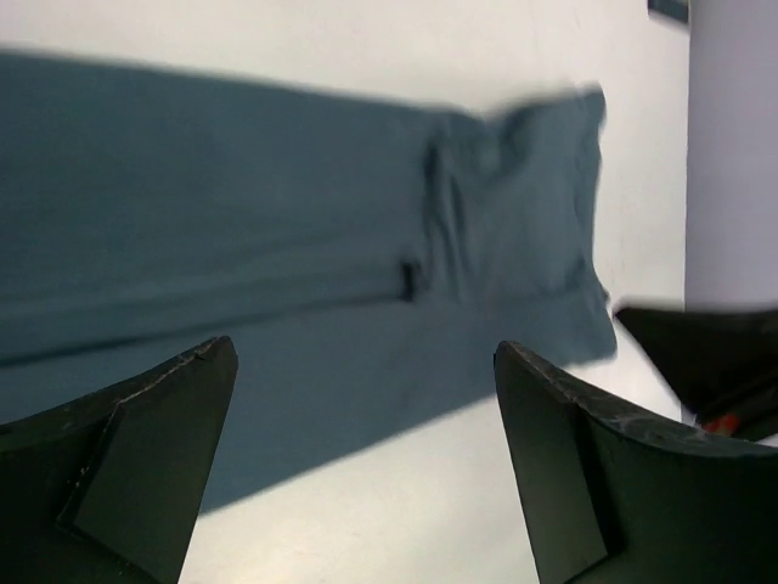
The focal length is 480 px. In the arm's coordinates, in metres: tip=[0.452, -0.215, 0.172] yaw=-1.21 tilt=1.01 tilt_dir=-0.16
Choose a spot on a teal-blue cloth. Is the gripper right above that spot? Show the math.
Teal-blue cloth: pixel (179, 209)
Going straight down, the gripper lands at: (204, 312)
Error right in the image: about -0.014 m
Error up in the image: about 0.057 m
Image right, in the arm's axes = (cos(yaw), sin(yaw)) = (cos(-1.21), sin(-1.21)) = (0.353, -0.936)
Image up, in the arm's axes = (-sin(yaw), cos(yaw)) = (0.936, 0.353)
Move = error right * image right + error up * image up = -0.014 * (0.353, -0.936) + 0.057 * (0.936, 0.353) = (0.048, 0.033) m
Goal = tip + move = (0.452, -0.215) + (0.048, 0.033) = (0.500, -0.182) m
Length of the move = sqrt(0.048^2 + 0.033^2) = 0.058 m
Lined up (within 0.02 m)? 0.058 >= 0.02, so no
